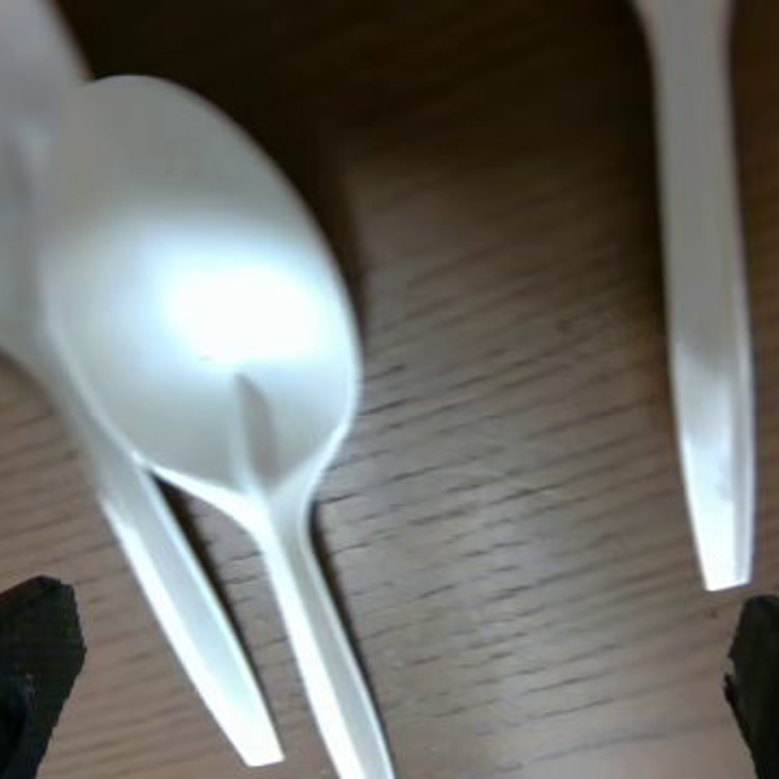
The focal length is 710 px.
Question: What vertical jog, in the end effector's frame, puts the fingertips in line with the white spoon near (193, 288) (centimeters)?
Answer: The gripper should go 4.5 centimeters up.

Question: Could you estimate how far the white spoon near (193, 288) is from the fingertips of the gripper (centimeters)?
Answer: Roughly 5.5 centimeters.

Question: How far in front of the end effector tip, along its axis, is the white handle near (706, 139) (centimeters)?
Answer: About 2.6 centimeters, forward only.

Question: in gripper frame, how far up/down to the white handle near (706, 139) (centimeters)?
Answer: Move 6.2 centimeters up.

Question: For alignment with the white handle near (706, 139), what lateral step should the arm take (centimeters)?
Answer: About 4.1 centimeters right, I think.

